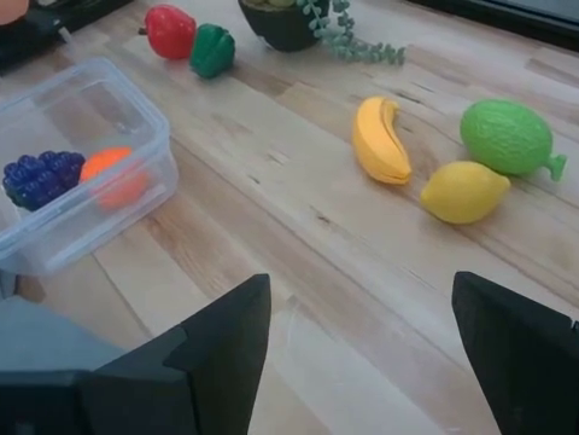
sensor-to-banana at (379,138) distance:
0.306 m
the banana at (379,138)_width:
0.036 m
